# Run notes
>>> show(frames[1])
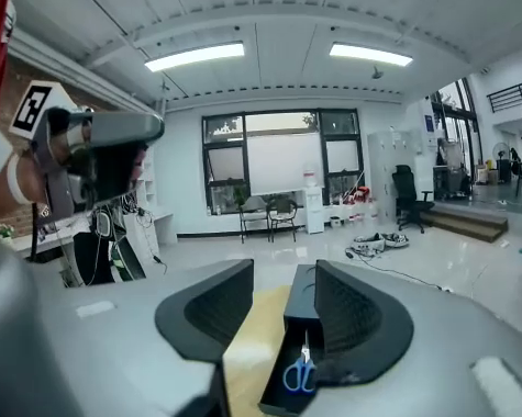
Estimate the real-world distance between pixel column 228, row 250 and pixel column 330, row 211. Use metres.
1.96 m
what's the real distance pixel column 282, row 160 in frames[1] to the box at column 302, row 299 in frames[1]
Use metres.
3.11 m
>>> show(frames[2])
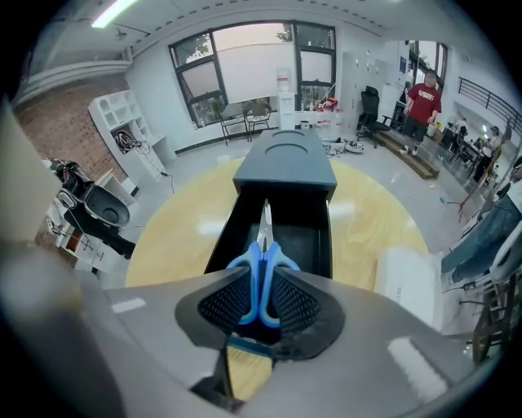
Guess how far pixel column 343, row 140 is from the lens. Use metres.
1.59 m
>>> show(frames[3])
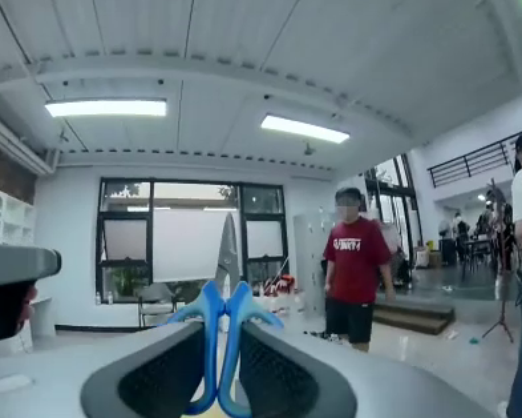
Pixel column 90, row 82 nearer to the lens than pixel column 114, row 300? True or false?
true
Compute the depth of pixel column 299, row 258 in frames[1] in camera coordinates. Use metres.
2.08 m
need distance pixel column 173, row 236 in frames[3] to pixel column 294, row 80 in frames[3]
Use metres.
2.80 m
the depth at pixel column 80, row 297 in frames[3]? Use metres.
2.04 m
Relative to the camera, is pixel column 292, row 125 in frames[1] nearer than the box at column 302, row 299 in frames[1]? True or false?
false
